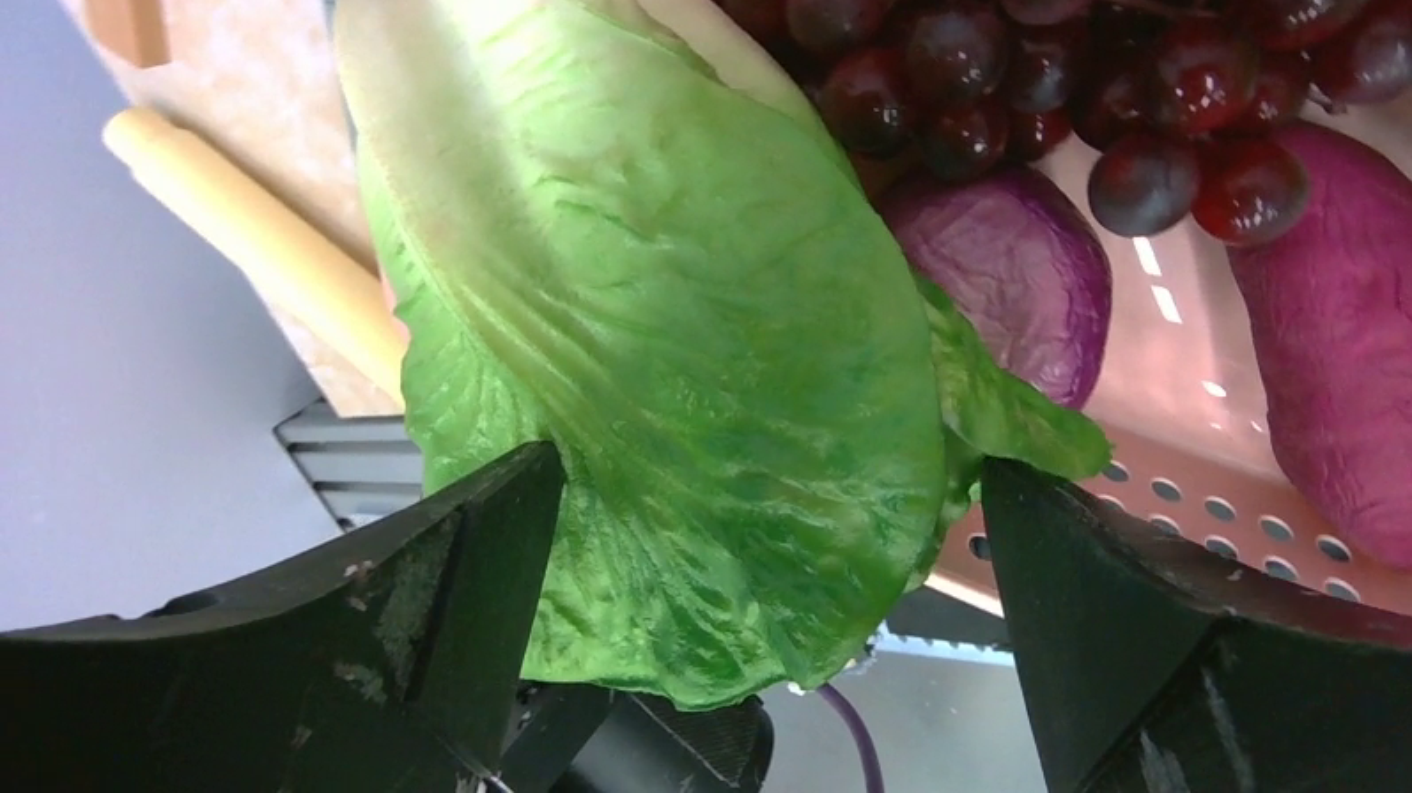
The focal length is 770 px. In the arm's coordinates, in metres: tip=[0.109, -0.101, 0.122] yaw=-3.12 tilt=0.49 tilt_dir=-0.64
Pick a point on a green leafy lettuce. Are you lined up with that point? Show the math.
Green leafy lettuce: at (665, 307)
Going straight down, the gripper lands at: (897, 260)
Error right in the image ~ -0.011 m
Error up in the image ~ 0.040 m (measured in the arm's xy plane; from this camera angle, the point appears below the landing spot)
Image right, in the arm's axes = (cos(yaw), sin(yaw)) = (cos(-3.12), sin(-3.12)) = (-1.000, -0.022)
Image up, in the arm's axes = (-sin(yaw), cos(yaw)) = (0.022, -1.000)
Move = error right * image right + error up * image up = -0.011 * (-1.000, -0.022) + 0.040 * (0.022, -1.000) = (0.012, -0.040) m
Goal = tip + move = (0.109, -0.101) + (0.012, -0.040) = (0.121, -0.141) m
Length of the move = sqrt(0.012**2 + (-0.040)**2) = 0.042 m
Lined up (within 0.02 m)? 0.042 >= 0.02, so no
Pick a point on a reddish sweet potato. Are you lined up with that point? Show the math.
Reddish sweet potato: at (1373, 287)
Going straight down, the gripper lands at: (897, 260)
Error right in the image ~ 0.104 m
Error up in the image ~ 0.030 m (measured in the arm's xy plane; from this camera angle, the point appears below the landing spot)
Image right, in the arm's axes = (cos(yaw), sin(yaw)) = (cos(-3.12), sin(-3.12)) = (-1.000, -0.022)
Image up, in the arm's axes = (-sin(yaw), cos(yaw)) = (0.022, -1.000)
Move = error right * image right + error up * image up = 0.104 * (-1.000, -0.022) + 0.030 * (0.022, -1.000) = (-0.103, -0.032) m
Goal = tip + move = (0.109, -0.101) + (-0.103, -0.032) = (0.006, -0.133) m
Length of the move = sqrt((-0.103)**2 + (-0.032)**2) = 0.108 m
Lined up (within 0.02 m)? 0.108 >= 0.02, so no
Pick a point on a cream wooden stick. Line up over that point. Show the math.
Cream wooden stick: at (300, 269)
Going straight down, the gripper lands at: (897, 260)
Error right in the image ~ -0.250 m
Error up in the image ~ -0.044 m
Image right, in the arm's axes = (cos(yaw), sin(yaw)) = (cos(-3.12), sin(-3.12)) = (-1.000, -0.022)
Image up, in the arm's axes = (-sin(yaw), cos(yaw)) = (0.022, -1.000)
Move = error right * image right + error up * image up = -0.250 * (-1.000, -0.022) + (-0.044) * (0.022, -1.000) = (0.249, 0.049) m
Goal = tip + move = (0.109, -0.101) + (0.249, 0.049) = (0.358, -0.052) m
Length of the move = sqrt(0.249**2 + 0.049**2) = 0.254 m
Already lined up (within 0.02 m)? 0.254 >= 0.02, so no
